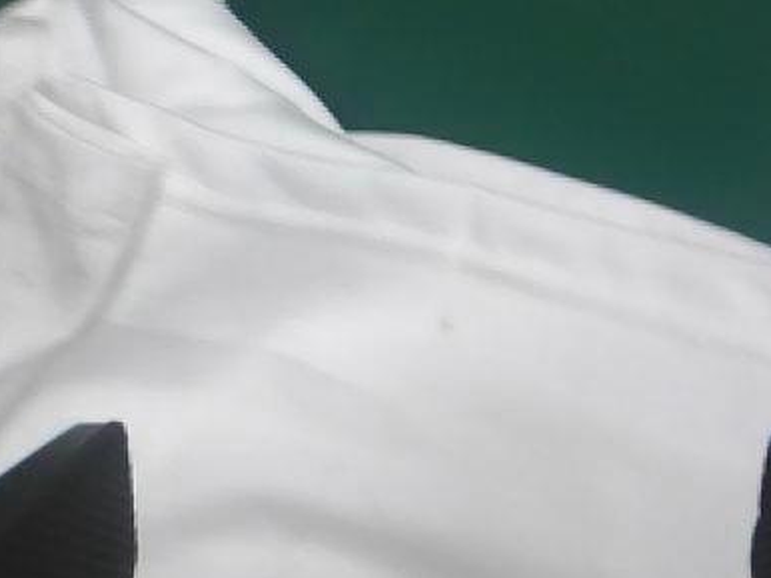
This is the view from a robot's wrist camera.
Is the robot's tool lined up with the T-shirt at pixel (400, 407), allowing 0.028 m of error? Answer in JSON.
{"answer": false}
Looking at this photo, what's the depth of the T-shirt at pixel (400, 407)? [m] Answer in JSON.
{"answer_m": 0.265}
